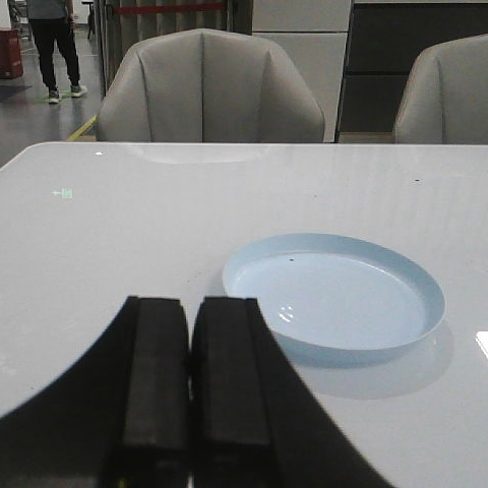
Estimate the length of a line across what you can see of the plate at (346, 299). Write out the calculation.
True size: about 18.3 cm
Opposite edges: (223, 276), (440, 319)
Apparent size = sqrt((440 - 223)^2 + (319 - 276)^2) = 221 px
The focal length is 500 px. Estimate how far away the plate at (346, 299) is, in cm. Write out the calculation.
Depth = focal length * true size / apparent size = 500 * 18.3 / 221 = 41.4 cm
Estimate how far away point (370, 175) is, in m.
0.737
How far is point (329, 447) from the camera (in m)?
0.071
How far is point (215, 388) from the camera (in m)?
0.083
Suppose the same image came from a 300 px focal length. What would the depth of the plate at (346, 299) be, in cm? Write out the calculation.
Depth = focal length * true size / apparent size = 300 * 18.3 / 221 = 24.8 cm
